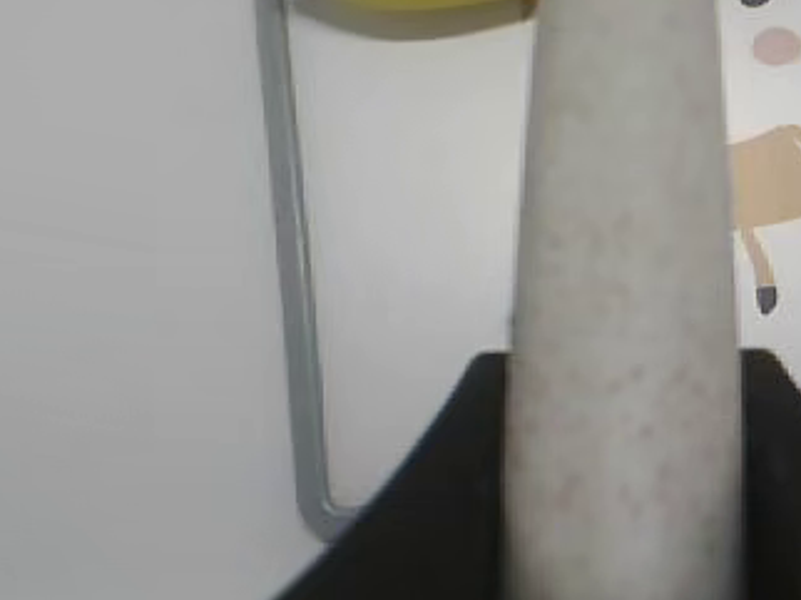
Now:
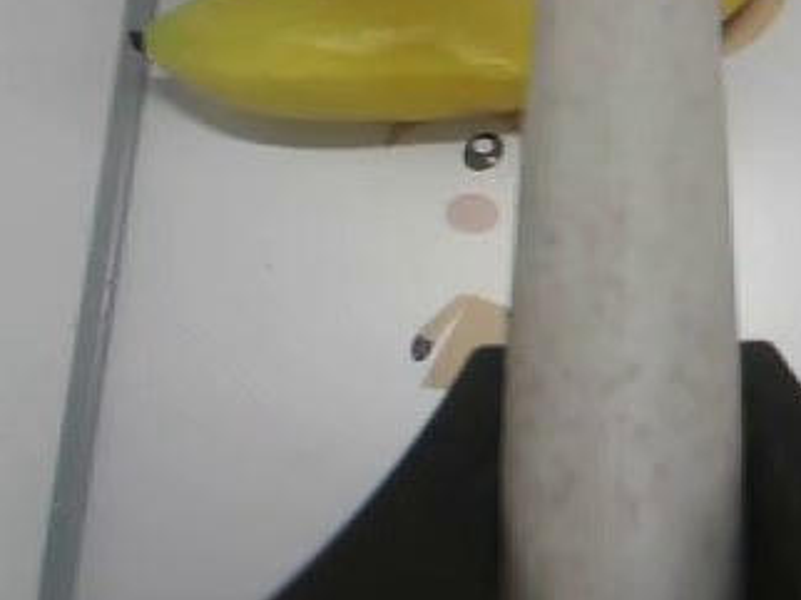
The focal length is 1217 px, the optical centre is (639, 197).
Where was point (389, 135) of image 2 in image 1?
[522, 9]
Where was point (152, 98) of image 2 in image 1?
[293, 14]
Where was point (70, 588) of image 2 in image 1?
[326, 470]
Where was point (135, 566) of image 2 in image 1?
[380, 441]
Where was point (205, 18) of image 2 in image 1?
out of view
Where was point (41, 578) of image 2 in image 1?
[296, 467]
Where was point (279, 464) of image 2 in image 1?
[489, 329]
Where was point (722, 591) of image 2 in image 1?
on the gripper
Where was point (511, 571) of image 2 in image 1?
on the gripper
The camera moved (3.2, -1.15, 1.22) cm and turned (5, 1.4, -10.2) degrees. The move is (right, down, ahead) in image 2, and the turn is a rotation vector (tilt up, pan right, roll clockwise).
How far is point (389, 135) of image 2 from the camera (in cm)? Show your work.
Same point in image 1: (522, 9)
Lens distortion: small
Without the rotation = (522, 9) rotated by (-5, -1.4, 10.2) degrees = (519, 96)
Shift in x = 519 - 389 = 130 px
Pixels from centre = 519 - 639 = -120 px
Depth = (focal length * move right - pixels from centre * move ahead) / shift = (1217 * 3.2 - (-120) * 1.22) / 130 = (3894.4 - (-146.4)) / 130 = 4040.8 / 130 = 31.1 cm
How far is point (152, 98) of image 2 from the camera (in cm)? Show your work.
Same point in image 1: (293, 14)
Lens distortion: small
Without the rotation = (293, 14) rotated by (-5, -1.4, 10.2) degrees = (293, 60)
Shift in x = 293 - 152 = 141 px
Pixels from centre = 293 - 639 = -346 px
Depth = (focal length * move right - pixels from centre * move ahead) / shift = (1217 * 3.2 - (-346) * 1.22) / 141 = (3894.4 - (-422.12)) / 141 = 4316.52 / 141 = 30.6 cm
